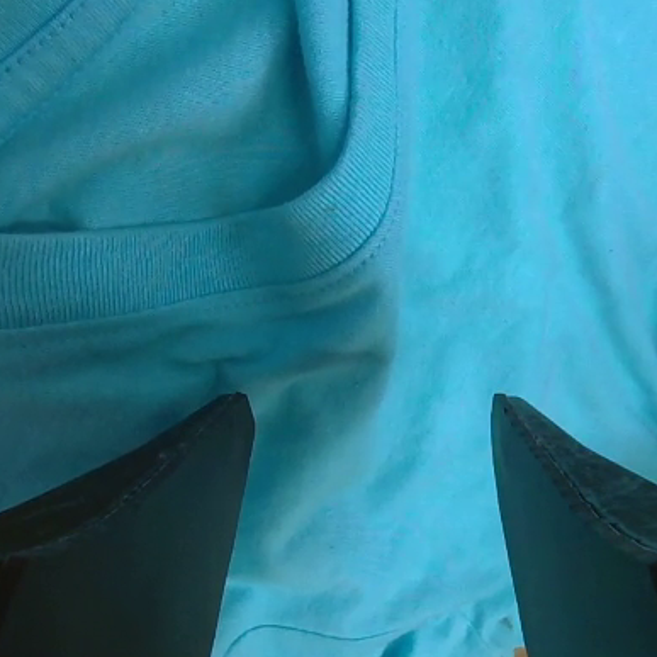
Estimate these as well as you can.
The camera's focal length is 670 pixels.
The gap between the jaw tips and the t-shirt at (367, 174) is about 51 millimeters.
